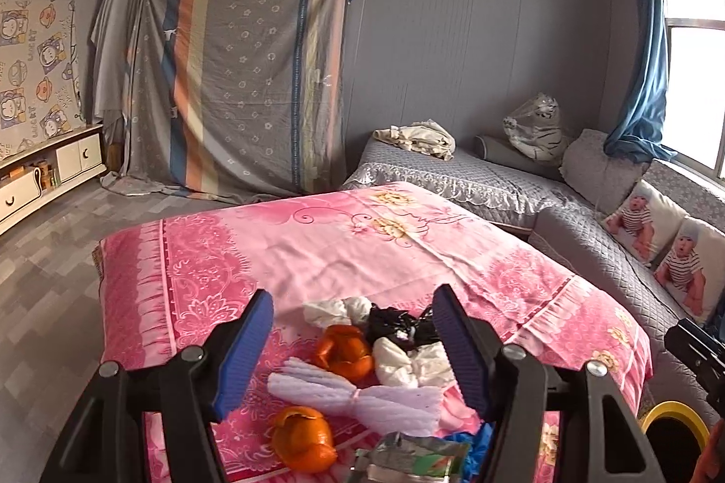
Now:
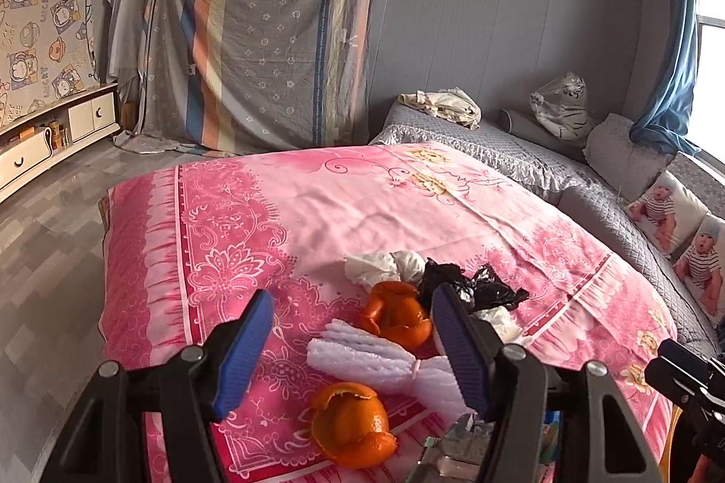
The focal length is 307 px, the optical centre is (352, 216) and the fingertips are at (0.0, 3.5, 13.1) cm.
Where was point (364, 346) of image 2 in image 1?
[314, 379]
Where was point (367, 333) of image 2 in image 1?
[318, 368]
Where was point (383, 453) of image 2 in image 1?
[324, 461]
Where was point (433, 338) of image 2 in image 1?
[375, 371]
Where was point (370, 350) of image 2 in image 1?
[318, 382]
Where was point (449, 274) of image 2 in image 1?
[389, 318]
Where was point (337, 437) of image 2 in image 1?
[291, 448]
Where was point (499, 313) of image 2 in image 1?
[436, 348]
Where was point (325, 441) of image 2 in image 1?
[282, 452]
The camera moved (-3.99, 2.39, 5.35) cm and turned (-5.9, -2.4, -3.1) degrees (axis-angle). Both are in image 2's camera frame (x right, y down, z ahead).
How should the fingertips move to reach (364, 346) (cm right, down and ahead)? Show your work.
In image 1: (314, 379)
Lens distortion: too large to triangulate
Depth by eye ≈ 20.7 cm
Right of the camera ≈ 0.9 cm
Down from the camera ≈ 9.4 cm
Offset = (right, down, depth) - fingertips = (0.9, 9.4, 20.7) - (0.0, 3.5, 13.1) = (0.9, 5.9, 7.6) cm
If I closed now, would that point be between the fingertips? no
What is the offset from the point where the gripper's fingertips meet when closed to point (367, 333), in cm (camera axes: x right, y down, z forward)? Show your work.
In image 1: (318, 368)
Lens distortion: too large to triangulate
Depth by eye ≈ 22.2 cm
Right of the camera ≈ 1.1 cm
Down from the camera ≈ 9.0 cm
Offset = (right, down, depth) - fingertips = (1.1, 9.0, 22.2) - (0.0, 3.5, 13.1) = (1.1, 5.5, 9.1) cm
If I closed now, would that point be between the fingertips? no
